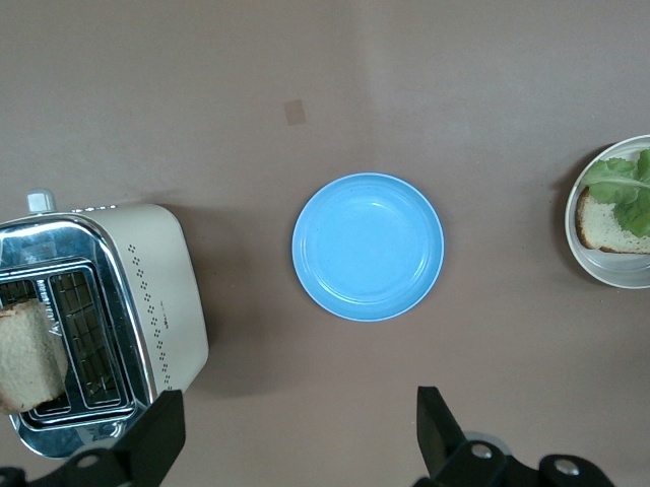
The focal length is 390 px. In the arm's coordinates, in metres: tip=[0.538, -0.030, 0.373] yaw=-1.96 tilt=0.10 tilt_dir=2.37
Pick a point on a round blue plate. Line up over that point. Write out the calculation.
Round blue plate: pixel (369, 242)
Going straight down, the gripper lands at: (331, 243)
Error right in the picture ≈ 0.051 m
Error up in the picture ≈ -0.001 m
Picture right, in the arm's axes = (cos(yaw), sin(yaw)) = (cos(-1.96), sin(-1.96)) = (-0.379, -0.925)
Picture up, in the arm's axes = (-sin(yaw), cos(yaw)) = (0.925, -0.379)
Move = error right × picture right + error up × picture up = 0.051 × (-0.379, -0.925) + (-0.001) × (0.925, -0.379) = (-0.020, -0.047) m
Target = tip + move = (0.538, -0.030) + (-0.020, -0.047) = (0.518, -0.077) m
Length of the move = √((-0.020)² + (-0.047)²) = 0.051 m
Already lined up (within 0.02 m)? 0.051 ≥ 0.02, so no
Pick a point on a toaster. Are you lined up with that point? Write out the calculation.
Toaster: pixel (109, 269)
Going straight down, the gripper lands at: (331, 243)
Error right in the picture ≈ -0.202 m
Error up in the picture ≈ 0.009 m (measured parallel to the ground, though from here the point appears below the landing spot)
Picture right, in the arm's axes = (cos(yaw), sin(yaw)) = (cos(-1.96), sin(-1.96)) = (-0.379, -0.925)
Picture up, in the arm's axes = (-sin(yaw), cos(yaw)) = (0.925, -0.379)
Move = error right × picture right + error up × picture up = -0.202 × (-0.379, -0.925) + 0.009 × (0.925, -0.379) = (0.085, 0.183) m
Target = tip + move = (0.538, -0.030) + (0.085, 0.183) = (0.623, 0.153) m
Length of the move = √(0.085² + 0.183²) = 0.202 m
Lined up (within 0.02 m)? 0.202 ≥ 0.02, so no
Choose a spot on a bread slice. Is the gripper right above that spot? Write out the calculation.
Bread slice: pixel (33, 354)
Going straight down, the gripper lands at: (331, 243)
Error right in the picture ≈ -0.283 m
Error up in the picture ≈ -0.072 m
Picture right, in the arm's axes = (cos(yaw), sin(yaw)) = (cos(-1.96), sin(-1.96)) = (-0.379, -0.925)
Picture up, in the arm's axes = (-sin(yaw), cos(yaw)) = (0.925, -0.379)
Move = error right × picture right + error up × picture up = -0.283 × (-0.379, -0.925) + (-0.072) × (0.925, -0.379) = (0.041, 0.289) m
Target = tip + move = (0.538, -0.030) + (0.041, 0.289) = (0.579, 0.259) m
Length of the move = √(0.041² + 0.289²) = 0.292 m
Lined up (within 0.02 m)? 0.292 ≥ 0.02, so no
